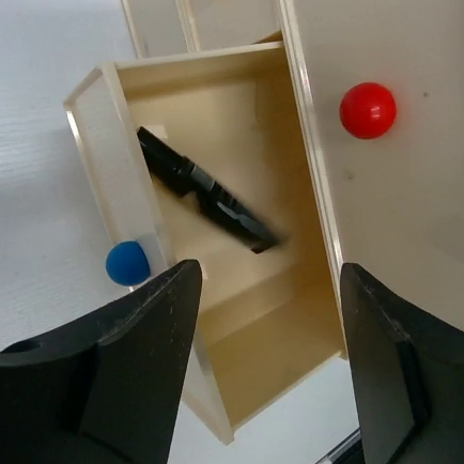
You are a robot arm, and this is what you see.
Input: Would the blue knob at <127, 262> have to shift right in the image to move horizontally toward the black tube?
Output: Yes.
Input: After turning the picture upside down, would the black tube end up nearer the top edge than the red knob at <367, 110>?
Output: Yes.
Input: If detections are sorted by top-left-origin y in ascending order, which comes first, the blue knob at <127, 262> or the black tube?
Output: The black tube.
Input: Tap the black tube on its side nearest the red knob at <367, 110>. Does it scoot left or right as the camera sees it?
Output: Left.
